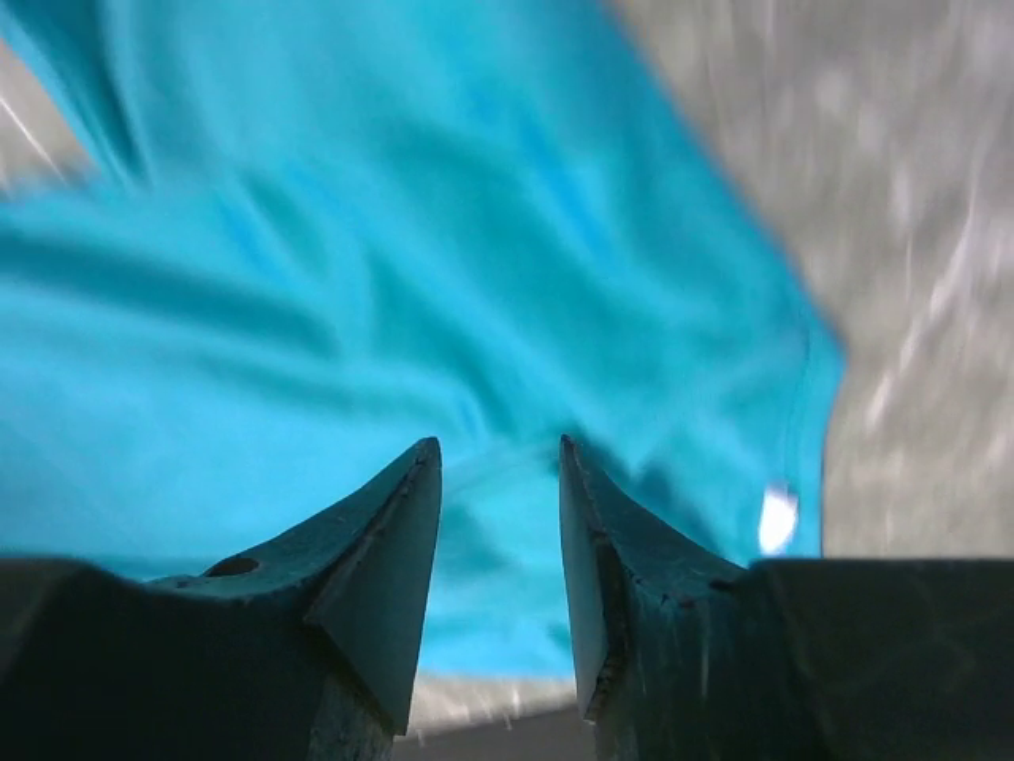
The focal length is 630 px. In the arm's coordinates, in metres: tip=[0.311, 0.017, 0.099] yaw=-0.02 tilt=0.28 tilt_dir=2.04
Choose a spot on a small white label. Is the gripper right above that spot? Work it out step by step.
Small white label: at (780, 511)
Where the gripper would land: (540, 281)
Gap right in the image ~ 0.107 m
Gap up in the image ~ -0.108 m
Image right, in the arm's axes = (cos(yaw), sin(yaw)) = (cos(-0.02), sin(-0.02)) = (1.000, -0.020)
Image up, in the arm's axes = (-sin(yaw), cos(yaw)) = (0.020, 1.000)
Move = gap right * image right + gap up * image up = 0.107 * (1.000, -0.020) + (-0.108) * (0.020, 1.000) = (0.105, -0.110) m
New position = tip + move = (0.311, 0.017) + (0.105, -0.110) = (0.416, -0.093) m
Distance to move = sqrt(0.105**2 + (-0.110)**2) = 0.152 m
Lined up (within 0.02 m)? 0.152 >= 0.02, so no
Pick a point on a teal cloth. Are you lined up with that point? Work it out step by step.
Teal cloth: at (365, 229)
Where the gripper would land: (540, 281)
Gap right in the image ~ -0.059 m
Gap up in the image ~ 0.019 m
Image right, in the arm's axes = (cos(yaw), sin(yaw)) = (cos(-0.02), sin(-0.02)) = (1.000, -0.020)
Image up, in the arm's axes = (-sin(yaw), cos(yaw)) = (0.020, 1.000)
Move = gap right * image right + gap up * image up = -0.059 * (1.000, -0.020) + 0.019 * (0.020, 1.000) = (-0.059, 0.020) m
New position = tip + move = (0.311, 0.017) + (-0.059, 0.020) = (0.252, 0.037) m
Distance to move = sqrt((-0.059)**2 + 0.020**2) = 0.062 m
Lined up (within 0.02 m)? 0.062 >= 0.02, so no
